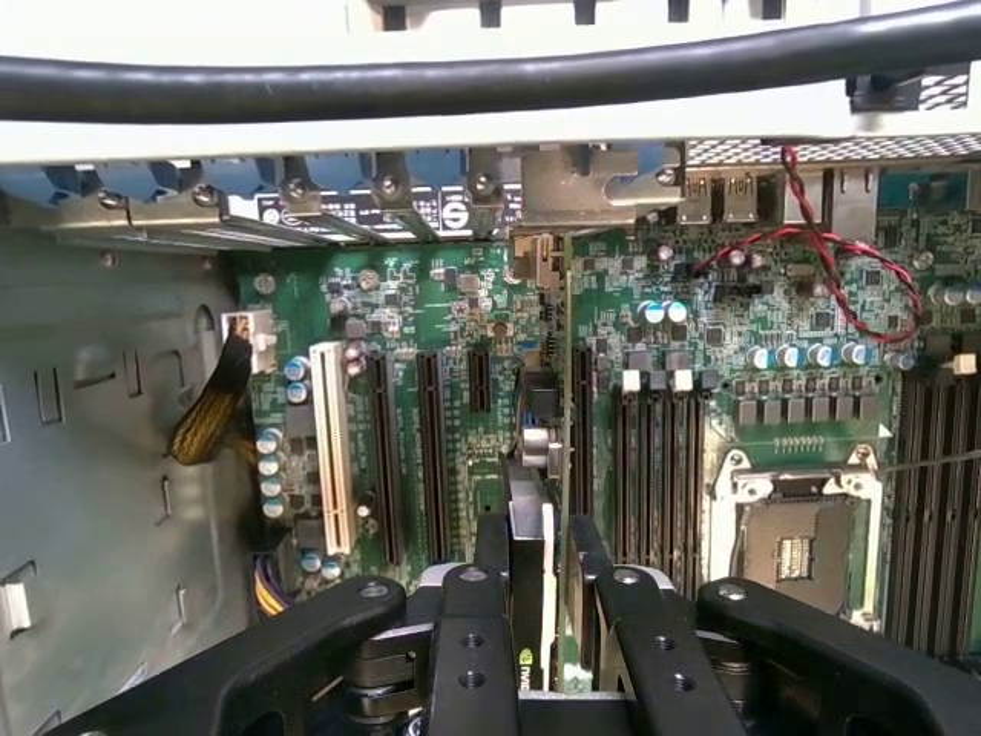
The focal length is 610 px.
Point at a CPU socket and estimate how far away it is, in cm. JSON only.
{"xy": [797, 545], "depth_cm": 26.3}
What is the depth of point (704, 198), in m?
0.226
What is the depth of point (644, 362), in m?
0.247
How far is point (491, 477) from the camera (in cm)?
25.7
